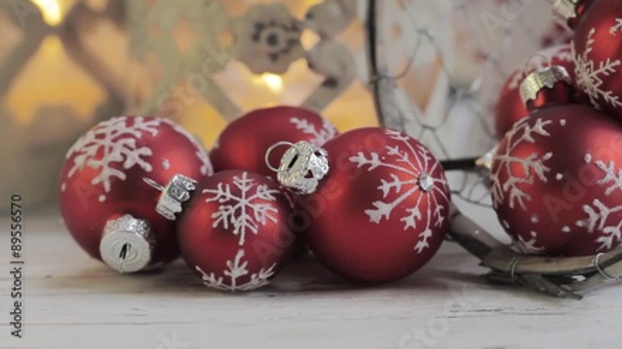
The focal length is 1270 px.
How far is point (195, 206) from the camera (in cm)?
49.1
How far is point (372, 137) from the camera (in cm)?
50.0
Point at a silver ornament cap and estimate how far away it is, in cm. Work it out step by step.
Location: (301, 167)
Endpoints: (266, 158), (328, 171)
Size in pixels = √((328 - 266)² + (171 - 158)²) = 63 px
Actual size ≈ 2.4 cm
Depth = focal length · actual size / size in pixels = 1270 · 2.4 / 63 = 48.4 cm
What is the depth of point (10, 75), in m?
0.613
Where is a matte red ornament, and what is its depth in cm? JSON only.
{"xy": [568, 181], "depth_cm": 47.6}
